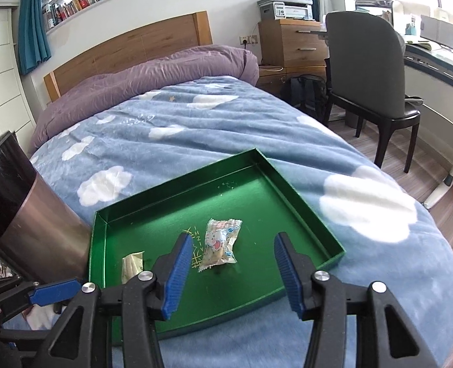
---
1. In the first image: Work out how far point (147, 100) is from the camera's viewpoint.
roughly 0.839 m
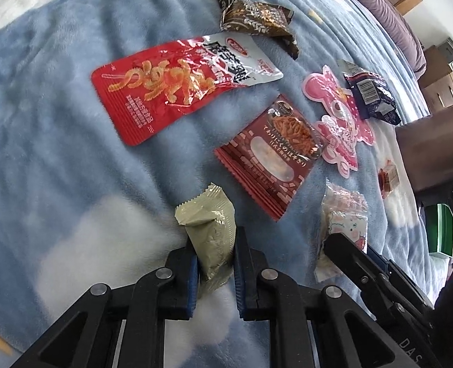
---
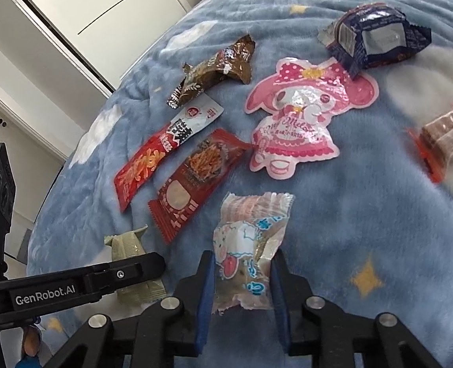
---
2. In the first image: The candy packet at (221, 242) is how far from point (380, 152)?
roughly 0.849 m
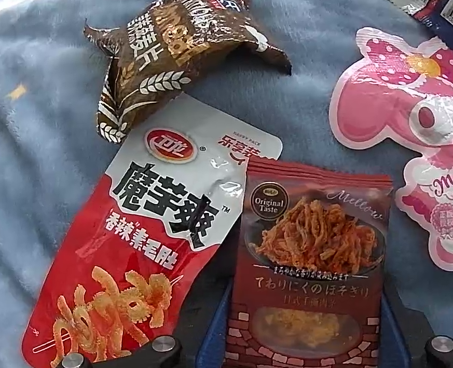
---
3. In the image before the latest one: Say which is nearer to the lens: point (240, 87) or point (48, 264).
point (240, 87)
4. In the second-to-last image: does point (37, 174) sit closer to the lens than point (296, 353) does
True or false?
false
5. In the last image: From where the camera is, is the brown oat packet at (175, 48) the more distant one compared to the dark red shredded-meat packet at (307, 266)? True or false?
true
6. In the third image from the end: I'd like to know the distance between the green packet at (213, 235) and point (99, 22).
roughly 0.179 m
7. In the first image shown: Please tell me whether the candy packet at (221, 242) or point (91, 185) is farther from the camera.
point (91, 185)
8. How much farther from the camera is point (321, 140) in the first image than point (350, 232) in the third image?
0.269 m
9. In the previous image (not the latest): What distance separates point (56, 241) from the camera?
roughly 0.292 m
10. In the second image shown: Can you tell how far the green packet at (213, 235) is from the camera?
roughly 0.094 m
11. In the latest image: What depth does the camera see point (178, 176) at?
roughly 0.124 m
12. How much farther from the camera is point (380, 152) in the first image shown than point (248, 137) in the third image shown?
0.510 m
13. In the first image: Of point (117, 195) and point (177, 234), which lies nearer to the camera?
point (177, 234)
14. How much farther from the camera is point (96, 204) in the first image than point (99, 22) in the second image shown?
0.230 m
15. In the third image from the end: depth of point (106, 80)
roughly 0.107 m
